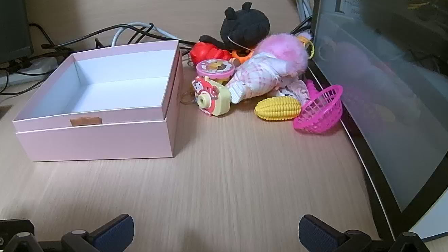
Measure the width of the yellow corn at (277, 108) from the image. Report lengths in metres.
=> 0.032 metres
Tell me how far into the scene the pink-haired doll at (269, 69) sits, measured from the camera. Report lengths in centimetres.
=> 31.4 centimetres
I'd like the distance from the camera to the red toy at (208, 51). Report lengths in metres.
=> 0.400 metres
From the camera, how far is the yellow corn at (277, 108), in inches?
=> 12.4 inches
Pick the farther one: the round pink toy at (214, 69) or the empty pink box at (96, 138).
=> the round pink toy
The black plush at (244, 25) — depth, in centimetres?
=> 37.7 centimetres
